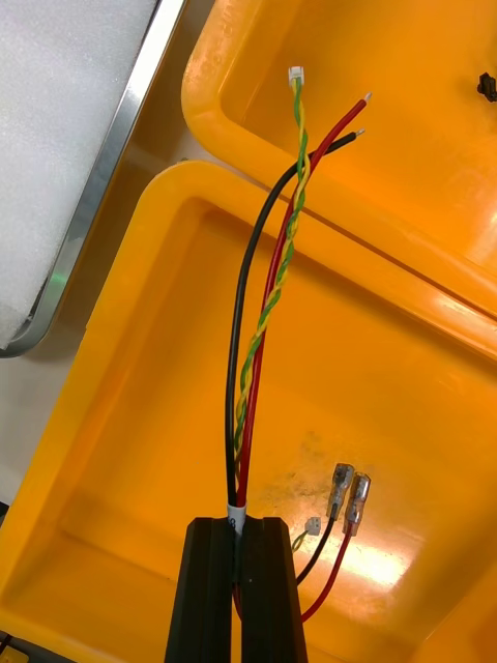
**Question:** Where along the depth axis is pixel (463, 66), counting from the camera? (in centimeters)
**Answer:** 20.8 centimetres

**Question:** hey which is further back, pixel (474, 459) or pixel (129, 48)
**Answer:** pixel (474, 459)

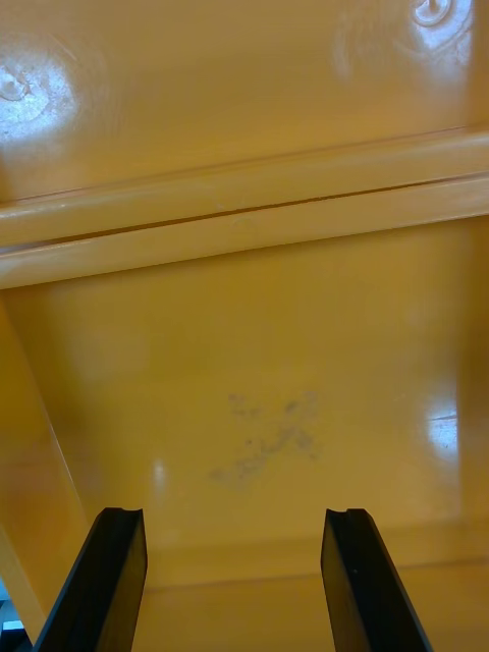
**Question:** Where along the depth axis is pixel (386, 383), counting from the camera? (in centimeters)
**Answer:** 25.5 centimetres

**Question:** hey which is further back, pixel (471, 532) or pixel (448, 231)
**Answer:** pixel (471, 532)

